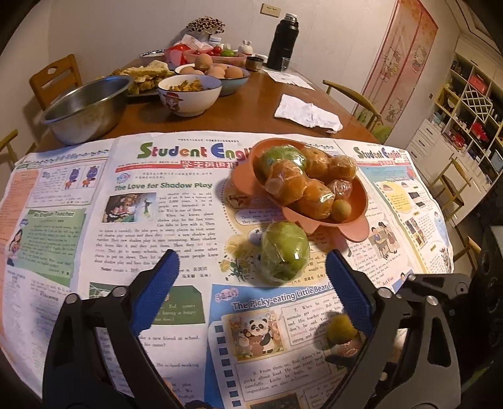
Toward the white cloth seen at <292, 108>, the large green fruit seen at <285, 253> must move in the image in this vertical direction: up.
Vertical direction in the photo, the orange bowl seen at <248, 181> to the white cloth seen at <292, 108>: up.
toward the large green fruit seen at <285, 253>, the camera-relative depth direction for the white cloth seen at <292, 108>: closer
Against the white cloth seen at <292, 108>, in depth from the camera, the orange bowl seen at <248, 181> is closer.
